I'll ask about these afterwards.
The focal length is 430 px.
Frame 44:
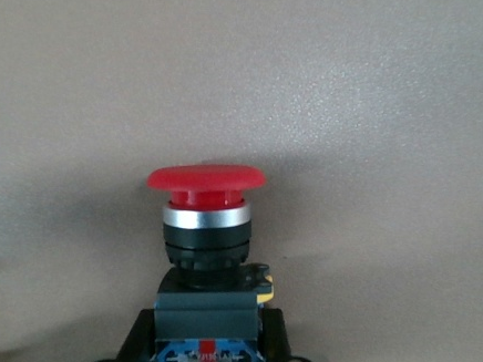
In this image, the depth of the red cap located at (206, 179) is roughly 0.14 meters.
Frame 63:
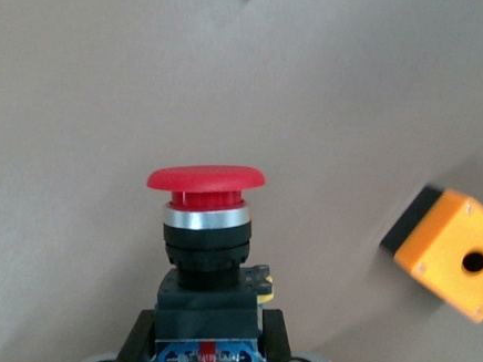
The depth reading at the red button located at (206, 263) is 0.14 meters.
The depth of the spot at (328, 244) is 0.39 meters.
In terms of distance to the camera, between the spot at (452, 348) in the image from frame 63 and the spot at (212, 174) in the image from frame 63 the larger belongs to the spot at (452, 348) in the image from frame 63.
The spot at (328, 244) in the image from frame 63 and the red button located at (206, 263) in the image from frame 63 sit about 0.27 meters from each other.
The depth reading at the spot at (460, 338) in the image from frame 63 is 0.42 meters.
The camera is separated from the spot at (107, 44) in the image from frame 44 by 0.16 meters.
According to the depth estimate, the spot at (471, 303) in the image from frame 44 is 0.17 meters from the camera.
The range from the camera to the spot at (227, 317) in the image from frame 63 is 0.14 meters.
